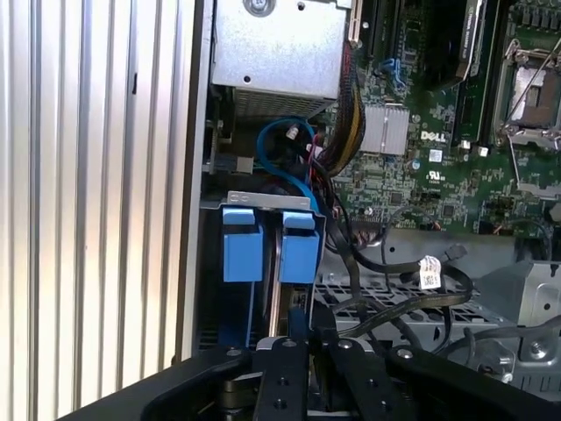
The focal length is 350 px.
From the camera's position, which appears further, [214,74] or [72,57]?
[72,57]

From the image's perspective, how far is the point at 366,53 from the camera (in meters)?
0.309

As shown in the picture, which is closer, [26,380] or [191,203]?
[191,203]

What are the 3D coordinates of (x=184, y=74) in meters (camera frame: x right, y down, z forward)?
(-0.090, -0.130, 0.319)

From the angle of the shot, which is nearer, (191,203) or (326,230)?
(191,203)

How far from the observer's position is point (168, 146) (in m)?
0.325

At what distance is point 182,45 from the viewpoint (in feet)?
1.035

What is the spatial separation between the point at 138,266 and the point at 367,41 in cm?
30.0

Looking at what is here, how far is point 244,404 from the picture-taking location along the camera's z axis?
103 mm

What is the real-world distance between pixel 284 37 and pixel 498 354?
0.752ft

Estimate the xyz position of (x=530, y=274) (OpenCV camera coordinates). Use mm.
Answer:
(201, 48, 276)

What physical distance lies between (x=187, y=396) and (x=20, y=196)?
0.307 metres

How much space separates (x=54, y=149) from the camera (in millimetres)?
308

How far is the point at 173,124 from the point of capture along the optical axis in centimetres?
32.3

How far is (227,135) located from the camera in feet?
0.672

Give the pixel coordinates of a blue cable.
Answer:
(260,147)

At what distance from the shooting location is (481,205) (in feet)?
1.154

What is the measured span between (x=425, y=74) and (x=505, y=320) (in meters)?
0.221
